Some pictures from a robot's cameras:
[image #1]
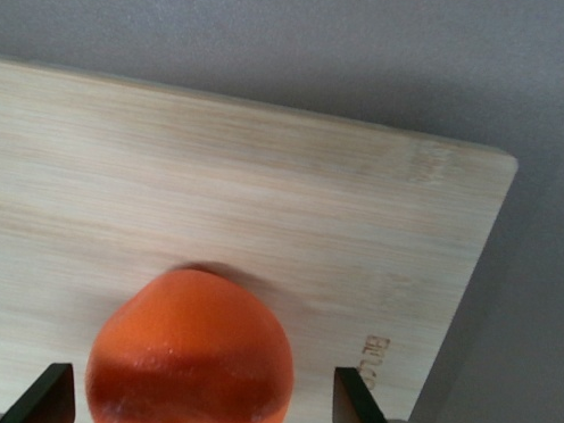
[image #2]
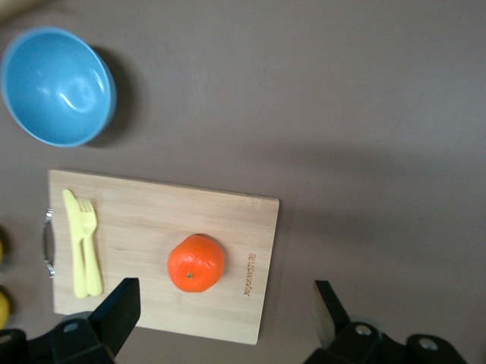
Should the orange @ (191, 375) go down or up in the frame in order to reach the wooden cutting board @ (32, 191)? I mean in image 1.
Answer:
up
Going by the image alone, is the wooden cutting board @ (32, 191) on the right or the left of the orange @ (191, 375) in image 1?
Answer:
left
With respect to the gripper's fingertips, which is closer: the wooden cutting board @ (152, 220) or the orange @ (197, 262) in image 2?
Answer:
orange
